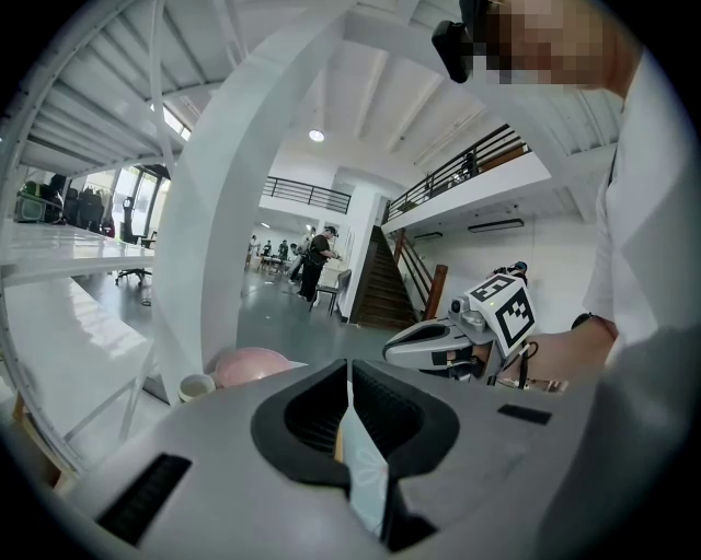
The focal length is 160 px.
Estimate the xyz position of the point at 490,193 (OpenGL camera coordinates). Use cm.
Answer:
(198.4, 122.5, -177.3)

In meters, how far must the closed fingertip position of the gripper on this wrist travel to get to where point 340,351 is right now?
1.738

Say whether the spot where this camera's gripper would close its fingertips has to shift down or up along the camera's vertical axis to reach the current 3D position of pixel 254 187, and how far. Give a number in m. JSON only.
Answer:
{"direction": "up", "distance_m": 0.376}

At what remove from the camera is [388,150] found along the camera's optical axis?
16.001ft

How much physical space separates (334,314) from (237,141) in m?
2.563

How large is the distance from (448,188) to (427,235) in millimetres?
1519

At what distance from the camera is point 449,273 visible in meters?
3.498

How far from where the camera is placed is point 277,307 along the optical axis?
240.1cm

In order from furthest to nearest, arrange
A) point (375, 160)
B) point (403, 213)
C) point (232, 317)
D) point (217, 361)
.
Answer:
point (375, 160) → point (403, 213) → point (232, 317) → point (217, 361)

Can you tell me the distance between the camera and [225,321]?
1.656 ft

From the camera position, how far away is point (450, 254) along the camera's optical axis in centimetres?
354.0

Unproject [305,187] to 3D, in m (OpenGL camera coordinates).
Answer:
(-1.538, 3.154, -5.160)

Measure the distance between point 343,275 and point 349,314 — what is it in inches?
25.54

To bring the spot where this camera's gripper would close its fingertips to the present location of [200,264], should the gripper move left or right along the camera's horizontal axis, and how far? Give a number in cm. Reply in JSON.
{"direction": "left", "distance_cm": 39.5}

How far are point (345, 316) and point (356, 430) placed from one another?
210.9 cm

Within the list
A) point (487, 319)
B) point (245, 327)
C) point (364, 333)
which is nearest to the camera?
point (487, 319)

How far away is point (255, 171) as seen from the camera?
45.5cm

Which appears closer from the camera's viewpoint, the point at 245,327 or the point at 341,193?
the point at 245,327

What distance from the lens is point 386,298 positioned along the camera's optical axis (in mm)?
3133

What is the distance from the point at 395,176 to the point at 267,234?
5.007 meters

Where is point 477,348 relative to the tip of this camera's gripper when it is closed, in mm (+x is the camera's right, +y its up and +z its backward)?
(143, -29, -50)

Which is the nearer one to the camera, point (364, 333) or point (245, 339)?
point (245, 339)

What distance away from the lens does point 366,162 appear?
16.524 feet

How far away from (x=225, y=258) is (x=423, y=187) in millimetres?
4628

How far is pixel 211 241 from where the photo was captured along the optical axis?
35.6 cm

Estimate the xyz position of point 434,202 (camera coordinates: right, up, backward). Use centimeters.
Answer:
(178.2, 161.9, -310.3)
